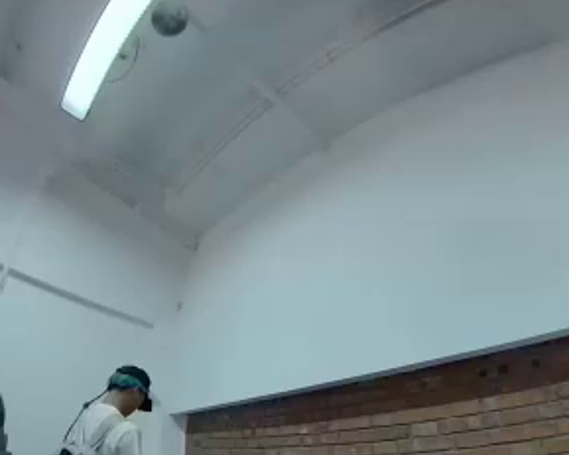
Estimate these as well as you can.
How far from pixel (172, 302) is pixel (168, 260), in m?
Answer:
0.458 m
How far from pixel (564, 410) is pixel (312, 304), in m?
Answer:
1.217 m
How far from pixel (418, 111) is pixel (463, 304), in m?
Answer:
1.391 m
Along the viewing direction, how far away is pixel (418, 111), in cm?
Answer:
180.9 cm
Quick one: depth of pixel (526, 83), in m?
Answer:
1.293 m
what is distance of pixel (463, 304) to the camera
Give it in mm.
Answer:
876 mm
